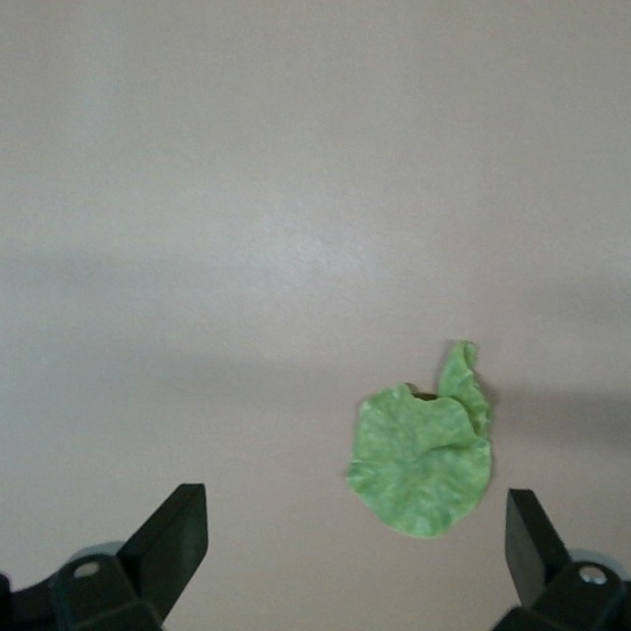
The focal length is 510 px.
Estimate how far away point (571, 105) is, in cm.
34.5
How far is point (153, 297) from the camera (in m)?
0.409
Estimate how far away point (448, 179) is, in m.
0.363
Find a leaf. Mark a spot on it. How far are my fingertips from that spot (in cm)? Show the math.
Where the fingertips would meet: pixel (357, 513), depth ≈ 16.4 cm
Leaf: pixel (425, 454), depth ≈ 37.8 cm
Ahead = object depth − fingertip depth = 37.8 − 16.4 = 21.4 cm
Right of the fingertips ≈ 3.7 cm
Down from the fingertips ≈ 3.7 cm
Distance = √(ahead² + right² + down²) = √(21.4² + 3.7² + 3.7²) = 22.0 cm
